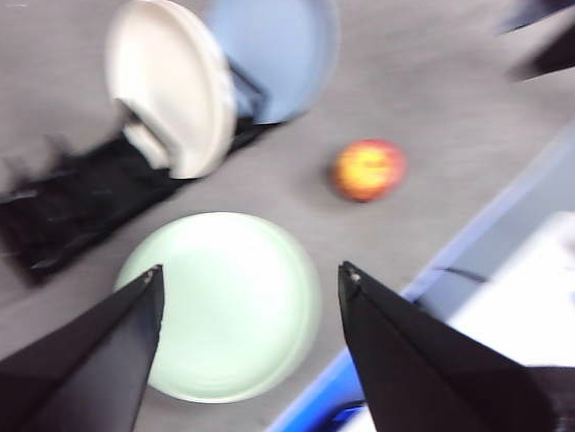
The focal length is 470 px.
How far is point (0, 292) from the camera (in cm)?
50.3
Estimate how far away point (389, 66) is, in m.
0.72
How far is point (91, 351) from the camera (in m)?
0.09
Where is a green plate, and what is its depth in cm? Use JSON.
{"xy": [241, 315], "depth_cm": 49.7}
